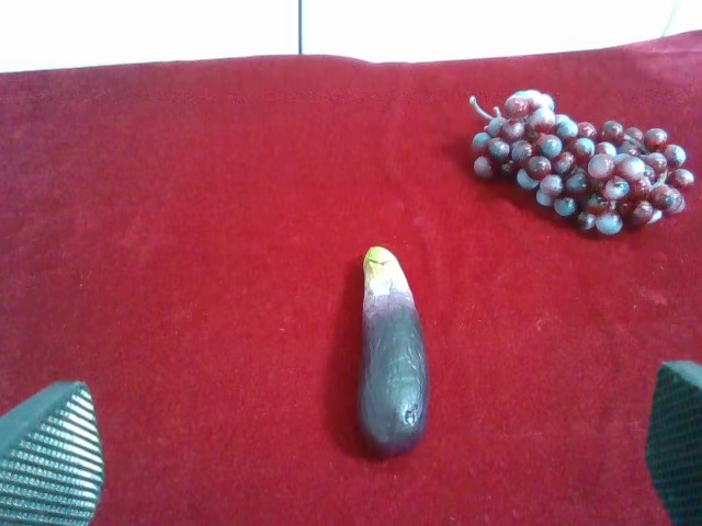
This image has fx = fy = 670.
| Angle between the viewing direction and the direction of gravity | 39 degrees |
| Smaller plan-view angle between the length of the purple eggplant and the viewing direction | 3 degrees |
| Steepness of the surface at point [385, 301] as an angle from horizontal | 16 degrees |
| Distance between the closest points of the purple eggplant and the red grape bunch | 12.7 cm |
